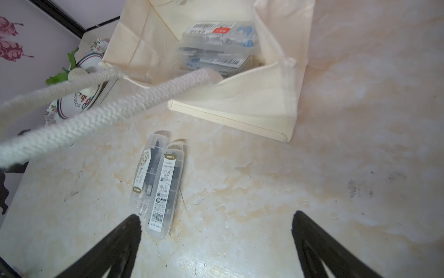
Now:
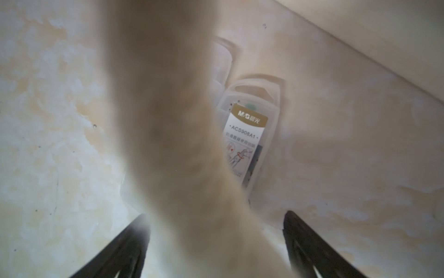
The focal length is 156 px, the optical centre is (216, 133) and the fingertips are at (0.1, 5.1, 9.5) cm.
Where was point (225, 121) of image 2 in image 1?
[163, 161]
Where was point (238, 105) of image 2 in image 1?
[167, 153]
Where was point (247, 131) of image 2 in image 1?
[170, 162]
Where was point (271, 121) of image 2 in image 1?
[180, 156]
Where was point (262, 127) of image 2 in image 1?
[175, 159]
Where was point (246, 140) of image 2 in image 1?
[169, 165]
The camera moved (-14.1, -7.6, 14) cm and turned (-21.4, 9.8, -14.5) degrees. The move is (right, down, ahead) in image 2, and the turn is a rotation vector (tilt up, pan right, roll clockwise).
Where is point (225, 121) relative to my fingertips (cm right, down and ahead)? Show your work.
Match in image 1: (163, 161)
Lens distortion: small
Without the rotation = (163, 161) rotated by (21.4, -9.8, 14.5) degrees = (131, 83)
Shift in x = 131 - 225 = -94 px
Pixels from centre = 131 - 216 = -85 px
Depth = (focal length * move right - pixels from centre * move ahead) / shift = (156 * (-14.1) - (-85) * 14) / (-94) = (-2199.6 - (-1190)) / (-94) = -1009.6 / (-94) = 10.7 cm
Right of the camera = (x - centre x) * depth / focal length = (225 - 216) * 10.7 / 156 = 0.6 cm
Down from the camera = (y - centre y) * depth / focal length = (121 - 133) * 10.7 / 156 = -0.8 cm
From the fingertips = (right, down, depth) - fingertips = (0.6, -0.8, 10.7) - (0.1, 5.1, 9.5) = (0.5, -5.9, 1.2) cm
If I closed now, would that point be between the fingertips? no
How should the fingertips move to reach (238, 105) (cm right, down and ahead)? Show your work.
Match in image 1: (167, 153)
Lens distortion: small
Without the rotation = (167, 153) rotated by (21.4, -9.8, 14.5) degrees = (137, 75)
Shift in x = 137 - 238 = -101 px
Pixels from centre = 137 - 216 = -79 px
Depth = (focal length * move right - pixels from centre * move ahead) / shift = (156 * (-14.1) - (-79) * 14) / (-101) = (-2199.6 - (-1106)) / (-101) = -1093.6 / (-101) = 10.8 cm
Right of the camera ≈ 1.6 cm
Down from the camera ≈ -1.8 cm
From the fingertips = (right, down, depth) - fingertips = (1.6, -1.8, 10.8) - (0.1, 5.1, 9.5) = (1.5, -6.9, 1.3) cm
If I closed now, would that point be between the fingertips? no
